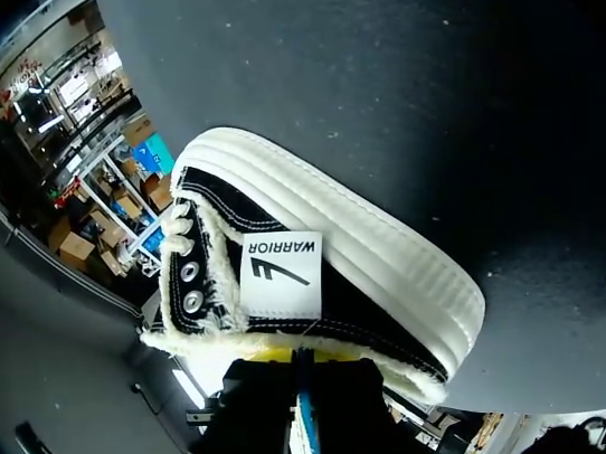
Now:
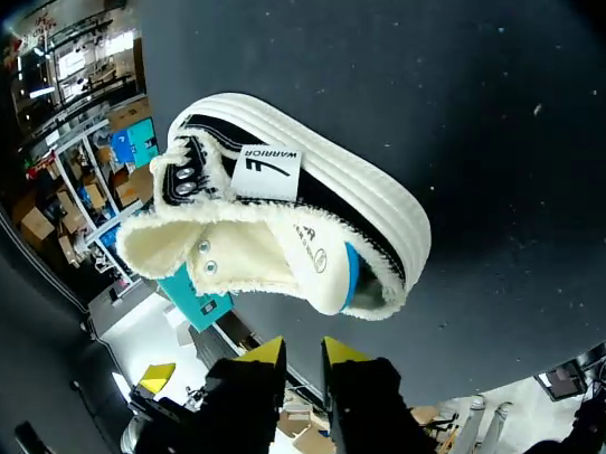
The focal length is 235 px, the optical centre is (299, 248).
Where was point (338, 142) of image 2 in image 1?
[370, 200]
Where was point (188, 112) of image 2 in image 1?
[183, 162]
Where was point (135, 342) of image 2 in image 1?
hidden
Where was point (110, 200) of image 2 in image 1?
[145, 208]
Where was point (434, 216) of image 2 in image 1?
[491, 297]
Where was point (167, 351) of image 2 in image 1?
hidden
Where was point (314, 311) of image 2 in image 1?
hidden
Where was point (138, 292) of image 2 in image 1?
hidden
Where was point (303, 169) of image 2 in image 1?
[326, 262]
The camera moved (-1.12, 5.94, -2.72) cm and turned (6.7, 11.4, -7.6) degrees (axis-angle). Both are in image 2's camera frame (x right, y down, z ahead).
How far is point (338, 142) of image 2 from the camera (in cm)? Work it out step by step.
Match in image 1: (370, 200)
Lens distortion: too large to triangulate
Depth ≈ 13.4 cm
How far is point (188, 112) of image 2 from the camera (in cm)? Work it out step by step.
Match in image 1: (183, 162)
Lens distortion: too large to triangulate
Depth ≈ 16.3 cm
